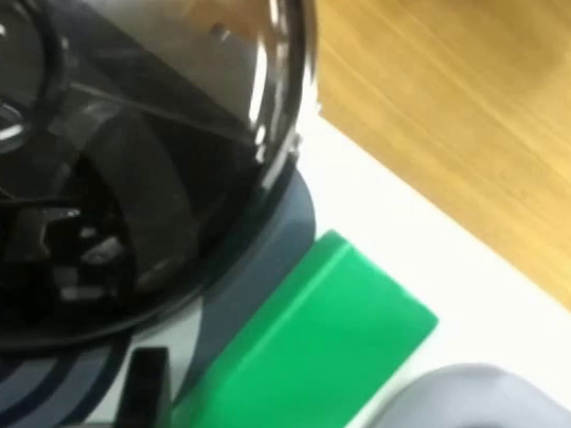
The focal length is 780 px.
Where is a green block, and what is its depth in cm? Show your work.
Position in the image: (341, 324)
Edges: (237, 334), (344, 426)
Size in the image = √((344 - 237)² + (426 - 334)²) = 141 px
Real size ≈ 3.0 cm
Depth = focal length × real size / size in the image = 780 × 3.0 / 141 = 16.6 cm
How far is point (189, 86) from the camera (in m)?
0.150
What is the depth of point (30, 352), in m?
0.161
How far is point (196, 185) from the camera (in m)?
0.155
